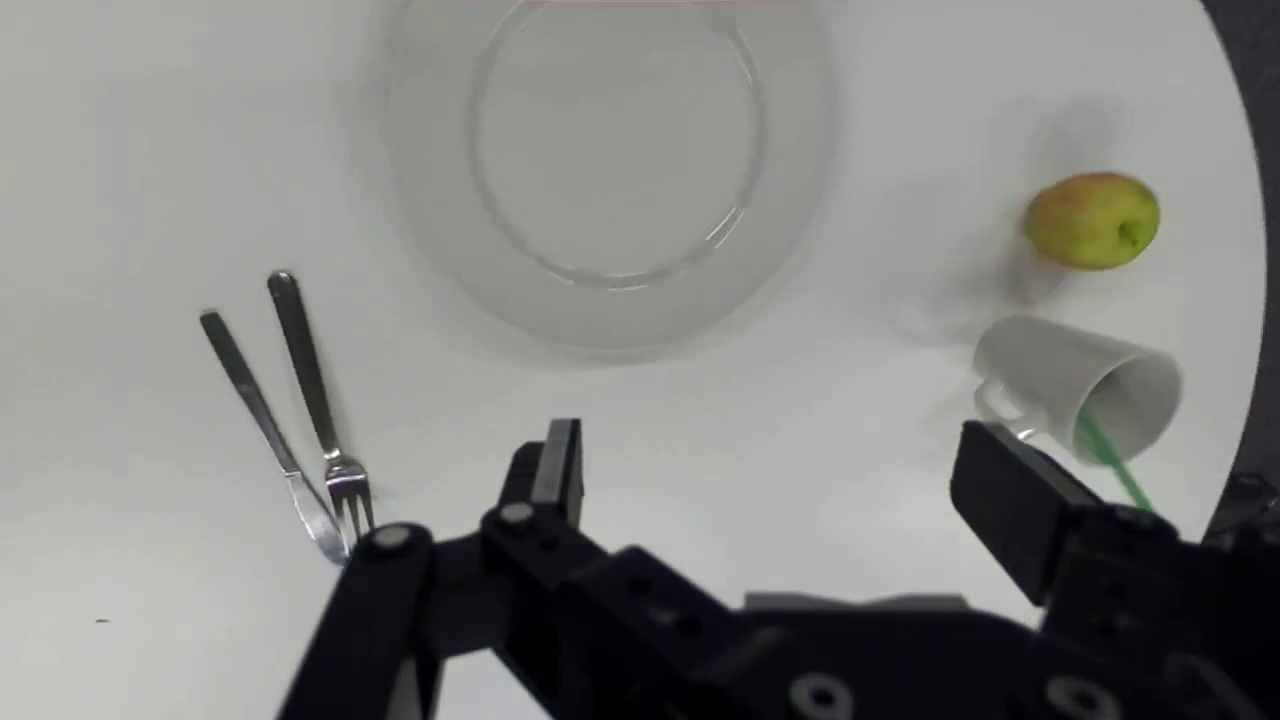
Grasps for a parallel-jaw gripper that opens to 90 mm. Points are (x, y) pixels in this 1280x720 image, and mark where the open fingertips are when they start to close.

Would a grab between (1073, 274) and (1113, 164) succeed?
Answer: Yes

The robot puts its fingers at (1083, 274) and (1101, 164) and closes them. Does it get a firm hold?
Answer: Yes

